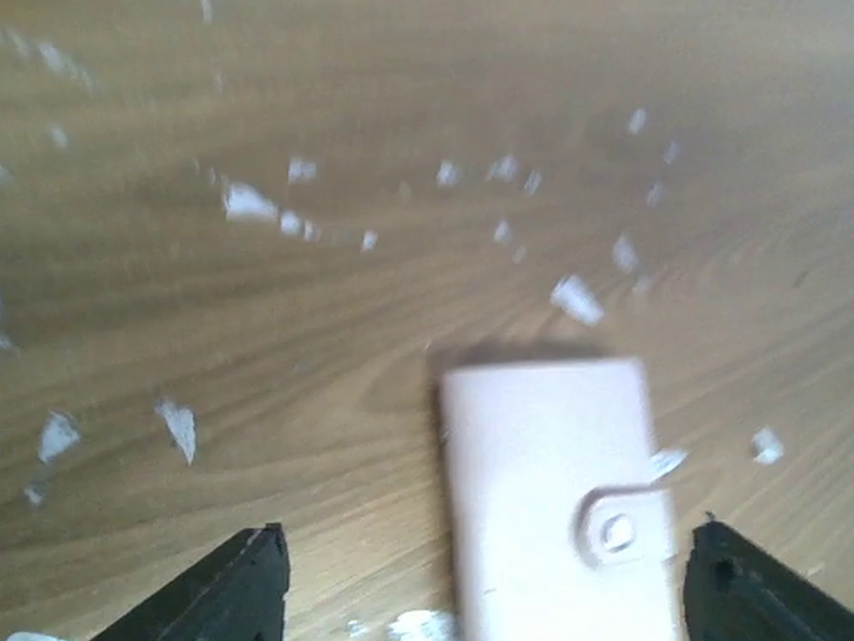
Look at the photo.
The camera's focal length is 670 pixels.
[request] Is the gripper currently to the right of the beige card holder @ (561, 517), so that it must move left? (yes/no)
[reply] no
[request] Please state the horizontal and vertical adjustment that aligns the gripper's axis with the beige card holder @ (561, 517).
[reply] 23 mm to the right / 61 mm down
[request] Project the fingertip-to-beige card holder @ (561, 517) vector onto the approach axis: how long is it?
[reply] about 81 mm
